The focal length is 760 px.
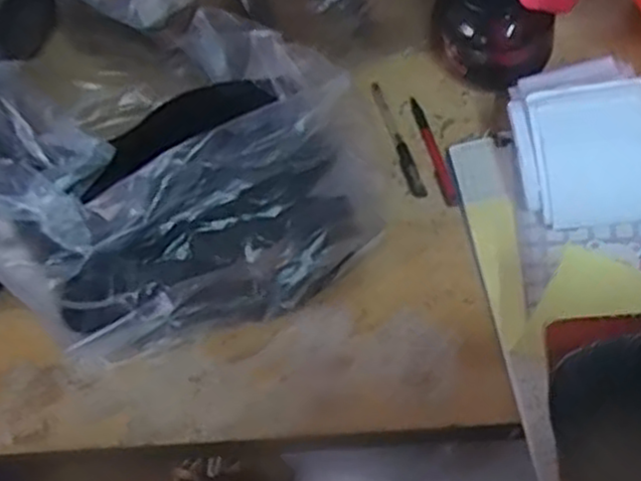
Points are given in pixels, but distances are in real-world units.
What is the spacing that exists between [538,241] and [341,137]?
19.5cm

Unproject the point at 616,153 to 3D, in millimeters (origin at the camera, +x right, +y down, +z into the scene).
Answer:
(261, -79, 640)

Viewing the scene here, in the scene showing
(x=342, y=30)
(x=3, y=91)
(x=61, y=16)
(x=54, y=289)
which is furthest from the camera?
(x=61, y=16)

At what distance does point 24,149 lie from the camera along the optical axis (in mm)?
652

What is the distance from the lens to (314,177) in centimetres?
67.7

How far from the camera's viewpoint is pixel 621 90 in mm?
652

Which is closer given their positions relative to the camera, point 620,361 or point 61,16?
point 620,361

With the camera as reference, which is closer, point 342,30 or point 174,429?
point 174,429

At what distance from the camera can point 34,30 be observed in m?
0.92

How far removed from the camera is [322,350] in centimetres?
66.5

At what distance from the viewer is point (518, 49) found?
725 millimetres

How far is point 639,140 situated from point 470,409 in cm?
28.3

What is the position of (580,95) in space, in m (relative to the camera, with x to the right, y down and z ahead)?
(0.233, -0.133, 0.660)

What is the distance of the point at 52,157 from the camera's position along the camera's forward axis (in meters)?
0.65

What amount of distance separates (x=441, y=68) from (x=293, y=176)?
0.23 m

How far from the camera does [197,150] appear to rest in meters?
0.64

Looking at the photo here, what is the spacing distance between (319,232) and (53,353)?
25.5 cm

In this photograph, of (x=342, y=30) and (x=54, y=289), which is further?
(x=342, y=30)

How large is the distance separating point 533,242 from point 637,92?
0.17 m

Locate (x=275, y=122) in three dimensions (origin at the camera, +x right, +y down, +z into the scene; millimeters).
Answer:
(-33, -96, 655)

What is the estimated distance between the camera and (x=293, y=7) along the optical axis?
76.5 cm

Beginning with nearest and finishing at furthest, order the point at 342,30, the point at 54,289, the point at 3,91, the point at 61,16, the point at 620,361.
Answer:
the point at 620,361, the point at 54,289, the point at 3,91, the point at 342,30, the point at 61,16

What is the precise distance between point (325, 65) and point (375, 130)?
0.282ft
